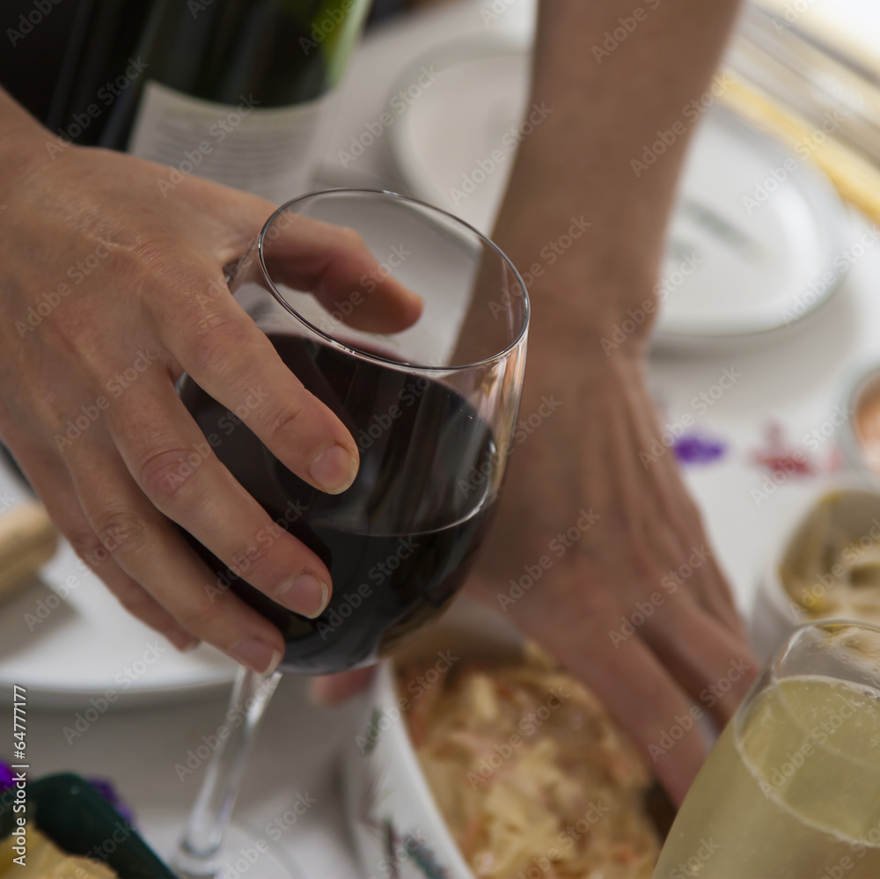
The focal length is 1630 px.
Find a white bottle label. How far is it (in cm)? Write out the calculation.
Pixel: (229, 142)
Endpoints: (134, 126), (315, 156)
Span in pixels = sqrt((315 - 134)^2 + (156 - 126)^2) = 183 px
Real span: about 6.7 cm
Depth = focal length * real span / span in pixels = 1630 * 6.7 / 183 = 59.7 cm
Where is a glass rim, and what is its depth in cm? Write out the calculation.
Pixel: (370, 353)
Endpoints: (261, 231), (525, 332)
Span in pixels = sqrt((525 - 261)^2 + (332 - 231)^2) = 283 px
Real span: about 7.0 cm
Depth = focal length * real span / span in pixels = 1630 * 7.0 / 283 = 40.3 cm
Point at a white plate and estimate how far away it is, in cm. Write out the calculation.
Pixel: (708, 210)
Endpoints: (395, 91), (842, 274)
Span in pixels = sqrt((842 - 395)^2 + (274 - 91)^2) = 483 px
Real span: about 24.0 cm
Depth = focal length * real span / span in pixels = 1630 * 24.0 / 483 = 81.0 cm
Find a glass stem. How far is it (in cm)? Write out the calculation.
Pixel: (224, 772)
Endpoints: (191, 875), (258, 674)
Span in pixels = sqrt((258 - 191)^2 + (875 - 674)^2) = 212 px
Real span: about 6.0 cm
Depth = focal length * real span / span in pixels = 1630 * 6.0 / 212 = 46.1 cm
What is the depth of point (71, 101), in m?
0.616
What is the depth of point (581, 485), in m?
0.564
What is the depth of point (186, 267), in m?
0.398
